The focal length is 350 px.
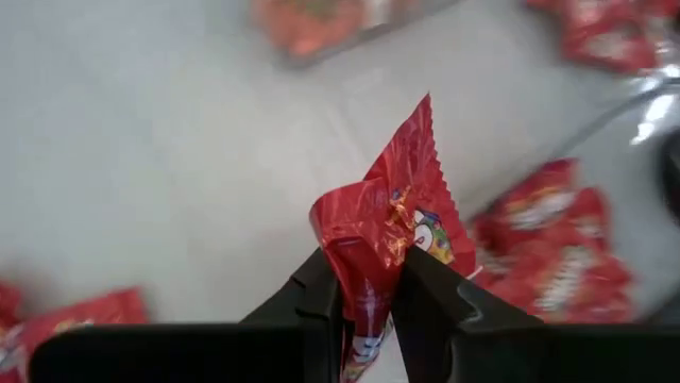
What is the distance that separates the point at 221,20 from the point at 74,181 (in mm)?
172

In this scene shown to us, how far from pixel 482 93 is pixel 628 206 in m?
0.18

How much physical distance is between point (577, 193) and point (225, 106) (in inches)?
11.39

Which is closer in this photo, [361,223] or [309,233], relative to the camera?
[361,223]

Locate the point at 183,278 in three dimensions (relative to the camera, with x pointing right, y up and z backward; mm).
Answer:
(-117, -64, -258)

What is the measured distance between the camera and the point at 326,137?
290 mm

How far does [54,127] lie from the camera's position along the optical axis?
25.7 cm

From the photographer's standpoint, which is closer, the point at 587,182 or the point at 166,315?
the point at 166,315

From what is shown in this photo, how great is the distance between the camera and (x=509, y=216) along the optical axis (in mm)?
261

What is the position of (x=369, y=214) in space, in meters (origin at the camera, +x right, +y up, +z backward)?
(0.008, -0.006, -0.094)

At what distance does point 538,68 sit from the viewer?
0.33 metres

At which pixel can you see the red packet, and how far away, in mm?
[361, 265], 85 mm

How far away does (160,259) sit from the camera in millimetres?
257

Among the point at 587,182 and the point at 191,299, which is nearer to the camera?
the point at 191,299

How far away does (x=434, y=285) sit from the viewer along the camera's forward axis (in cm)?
7.1

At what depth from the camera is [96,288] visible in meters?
0.25

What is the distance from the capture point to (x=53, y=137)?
256 millimetres

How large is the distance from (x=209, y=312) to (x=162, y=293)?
0.124ft
